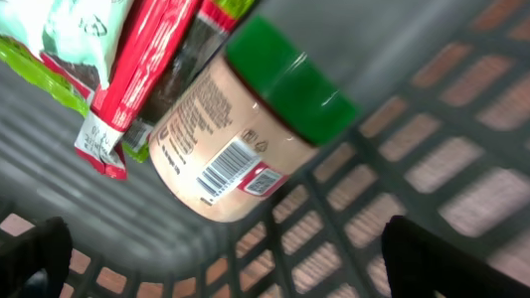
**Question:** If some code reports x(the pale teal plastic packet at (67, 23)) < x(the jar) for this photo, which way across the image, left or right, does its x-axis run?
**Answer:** right

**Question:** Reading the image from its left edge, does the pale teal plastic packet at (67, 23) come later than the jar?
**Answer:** no

